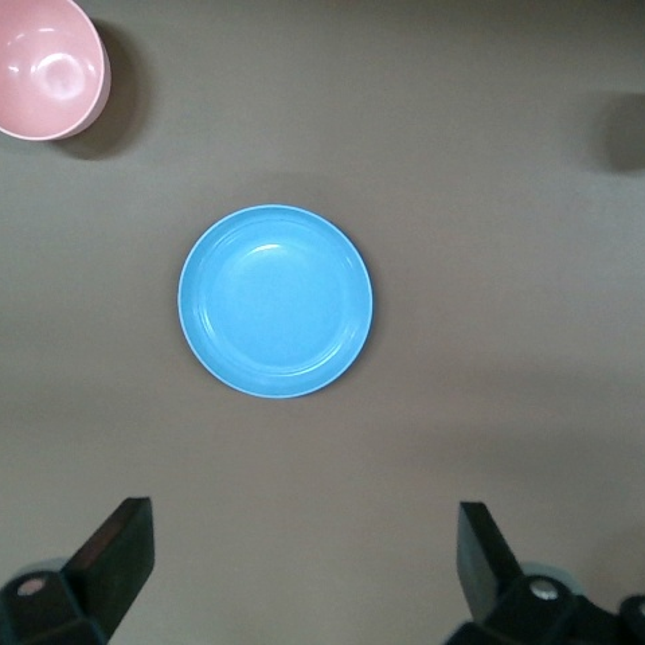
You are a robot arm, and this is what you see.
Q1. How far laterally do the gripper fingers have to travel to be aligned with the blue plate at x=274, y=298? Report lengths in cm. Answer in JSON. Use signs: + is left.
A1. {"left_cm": 5.9}

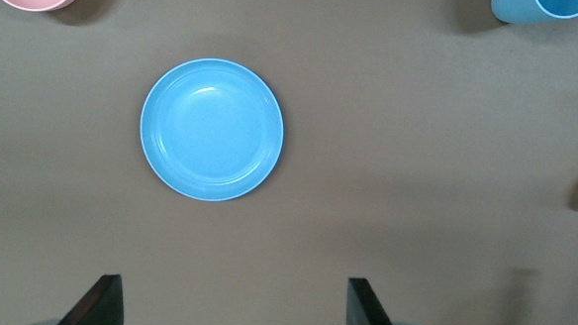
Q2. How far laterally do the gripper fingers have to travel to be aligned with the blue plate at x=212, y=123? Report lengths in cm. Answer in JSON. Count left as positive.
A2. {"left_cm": 5.9}

